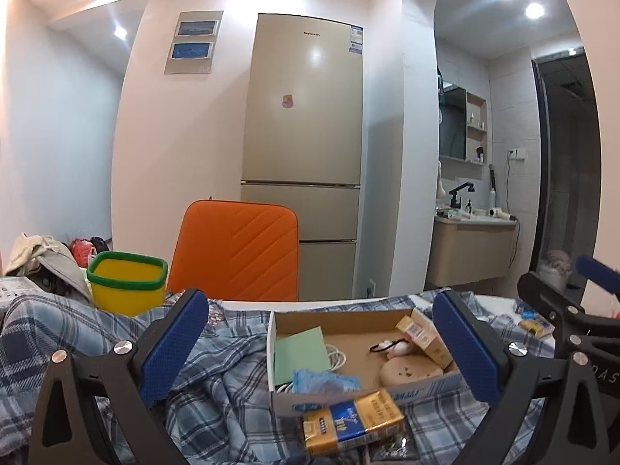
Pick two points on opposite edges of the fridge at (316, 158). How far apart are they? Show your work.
True size ~ 51.6 cm
Endpoints: (243, 155), (360, 160)
Size in pixels = sqrt((360 - 243)**2 + (160 - 155)**2) = 117 px
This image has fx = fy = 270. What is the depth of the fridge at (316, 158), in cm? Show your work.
Distance = focal length * true size / size in pixels = 270 * 51.6 / 117 = 119.1 cm
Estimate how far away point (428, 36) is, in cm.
126.7
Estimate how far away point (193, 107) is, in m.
1.444
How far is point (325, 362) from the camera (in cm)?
27.8
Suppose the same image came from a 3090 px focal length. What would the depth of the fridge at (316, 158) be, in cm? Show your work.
Distance = focal length * true size / size in pixels = 3090 * 51.6 / 117 = 1362.8 cm
